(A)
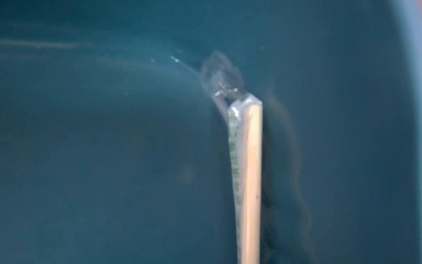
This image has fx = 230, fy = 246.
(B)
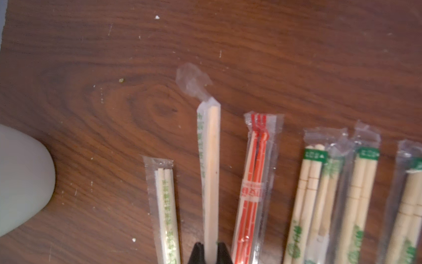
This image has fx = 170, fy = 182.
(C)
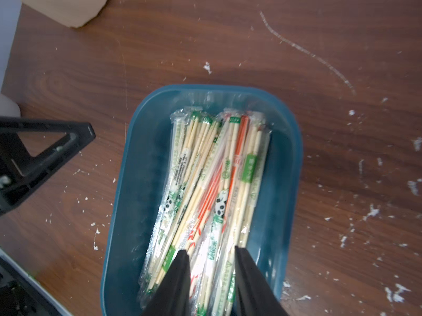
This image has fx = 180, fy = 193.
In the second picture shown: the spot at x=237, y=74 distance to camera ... 11.6 centimetres
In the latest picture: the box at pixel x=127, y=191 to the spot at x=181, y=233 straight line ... 7.8 centimetres
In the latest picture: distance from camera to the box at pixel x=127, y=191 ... 19.2 centimetres
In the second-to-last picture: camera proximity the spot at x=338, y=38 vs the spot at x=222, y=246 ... the spot at x=222, y=246
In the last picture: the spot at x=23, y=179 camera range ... 13.2 centimetres
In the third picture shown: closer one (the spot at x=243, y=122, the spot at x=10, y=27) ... the spot at x=243, y=122
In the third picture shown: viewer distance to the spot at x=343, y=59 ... 20.7 centimetres
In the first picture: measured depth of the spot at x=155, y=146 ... 8.5 centimetres
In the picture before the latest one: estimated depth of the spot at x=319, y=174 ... 9.9 centimetres
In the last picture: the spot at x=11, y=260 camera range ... 31.2 centimetres
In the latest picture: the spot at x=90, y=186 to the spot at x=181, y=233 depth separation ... 7.3 centimetres
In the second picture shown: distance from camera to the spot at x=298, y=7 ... 11.1 centimetres
